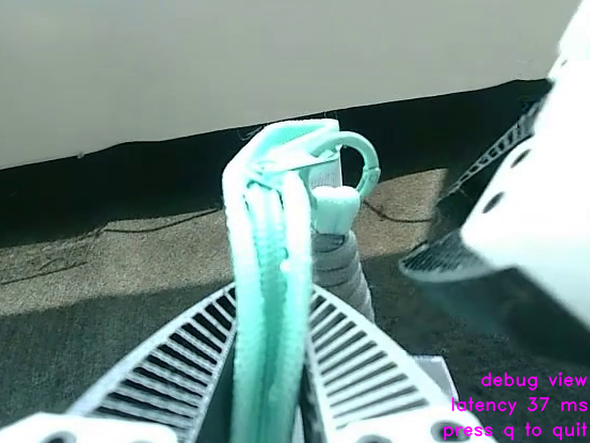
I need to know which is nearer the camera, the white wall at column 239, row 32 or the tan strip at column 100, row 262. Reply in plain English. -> In the comparison between the white wall at column 239, row 32 and the tan strip at column 100, row 262, the closer to the camera is the white wall.
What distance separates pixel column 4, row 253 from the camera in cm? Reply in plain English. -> Along the camera's viewing axis, pixel column 4, row 253 is 45.7 cm out.
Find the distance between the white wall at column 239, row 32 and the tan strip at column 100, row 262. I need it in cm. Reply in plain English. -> The actual distance between the white wall at column 239, row 32 and the tan strip at column 100, row 262 is close to 23.4 cm.
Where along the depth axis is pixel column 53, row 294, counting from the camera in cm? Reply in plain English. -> In camera coordinates, pixel column 53, row 294 has a depth of 42.0 cm.
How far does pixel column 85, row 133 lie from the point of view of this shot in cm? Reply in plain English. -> The distance from the camera to pixel column 85, row 133 is 40.2 cm.
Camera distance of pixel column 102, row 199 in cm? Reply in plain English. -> The camera depth at pixel column 102, row 199 is 47.3 cm.
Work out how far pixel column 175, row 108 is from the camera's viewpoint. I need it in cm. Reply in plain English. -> From the viewpoint of this photo, pixel column 175, row 108 is 40.2 cm away.
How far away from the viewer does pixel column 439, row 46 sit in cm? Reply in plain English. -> The camera's distance to pixel column 439, row 46 comes out to 41.7 cm.
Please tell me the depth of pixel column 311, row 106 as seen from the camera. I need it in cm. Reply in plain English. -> From the lens, pixel column 311, row 106 is about 42.6 cm away.
